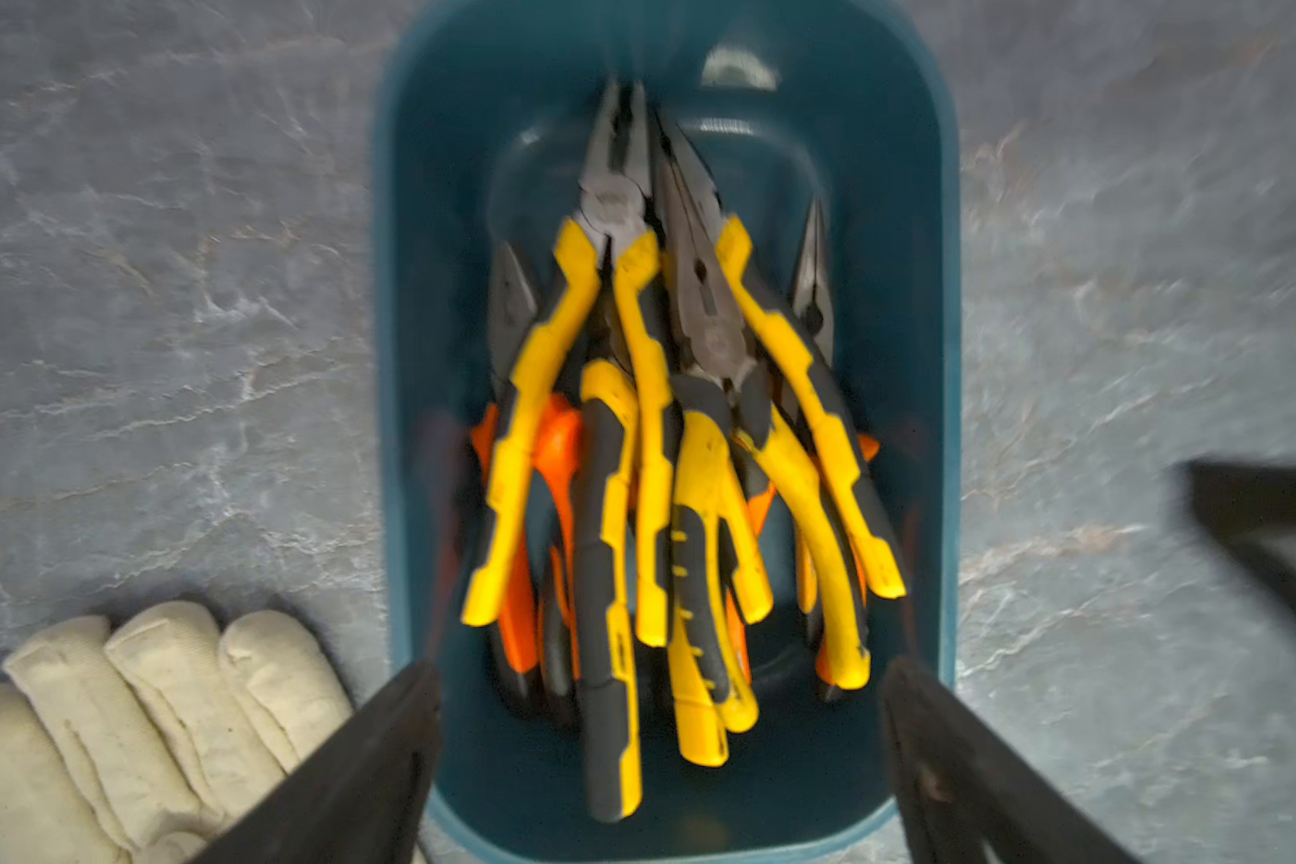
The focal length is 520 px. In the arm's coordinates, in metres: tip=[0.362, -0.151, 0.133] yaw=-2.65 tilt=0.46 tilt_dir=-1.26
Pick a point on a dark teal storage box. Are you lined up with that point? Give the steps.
Dark teal storage box: pixel (778, 58)
Where the gripper would land: (632, 571)
Error right in the picture ≈ 0.050 m
Error up in the picture ≈ 0.156 m
Picture right, in the arm's axes = (cos(yaw), sin(yaw)) = (cos(-2.65), sin(-2.65)) = (-0.882, -0.472)
Picture up, in the arm's axes = (-sin(yaw), cos(yaw)) = (0.472, -0.882)
Move = error right × picture right + error up × picture up = 0.050 × (-0.882, -0.472) + 0.156 × (0.472, -0.882) = (0.030, -0.161) m
Target = tip + move = (0.362, -0.151) + (0.030, -0.161) = (0.392, -0.312) m
Length of the move = √(0.030² + (-0.161)²) = 0.164 m
Lined up (within 0.02 m)? 0.164 ≥ 0.02, so no
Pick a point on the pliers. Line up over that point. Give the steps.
Pliers: pixel (605, 240)
Where the gripper would land: (632, 571)
Error right in the picture ≈ -0.007 m
Error up in the picture ≈ 0.099 m
Picture right, in the arm's axes = (cos(yaw), sin(yaw)) = (cos(-2.65), sin(-2.65)) = (-0.882, -0.472)
Picture up, in the arm's axes = (-sin(yaw), cos(yaw)) = (0.472, -0.882)
Move = error right × picture right + error up × picture up = -0.007 × (-0.882, -0.472) + 0.099 × (0.472, -0.882) = (0.053, -0.084) m
Target = tip + move = (0.362, -0.151) + (0.053, -0.084) = (0.415, -0.235) m
Length of the move = √(0.053² + (-0.084)²) = 0.099 m
Lined up already (within 0.02 m)? 0.099 ≥ 0.02, so no
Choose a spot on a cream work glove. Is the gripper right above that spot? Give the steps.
Cream work glove: pixel (151, 725)
Where the gripper would land: (632, 571)
Error right in the picture ≈ -0.178 m
Error up in the picture ≈ -0.065 m
Picture right, in the arm's axes = (cos(yaw), sin(yaw)) = (cos(-2.65), sin(-2.65)) = (-0.882, -0.472)
Picture up, in the arm's axes = (-sin(yaw), cos(yaw)) = (0.472, -0.882)
Move = error right × picture right + error up × picture up = -0.178 × (-0.882, -0.472) + (-0.065) × (0.472, -0.882) = (0.126, 0.141) m
Target = tip + move = (0.362, -0.151) + (0.126, 0.141) = (0.488, -0.010) m
Length of the move = √(0.126² + 0.141²) = 0.189 m
Lined up (within 0.02 m)? 0.189 ≥ 0.02, so no
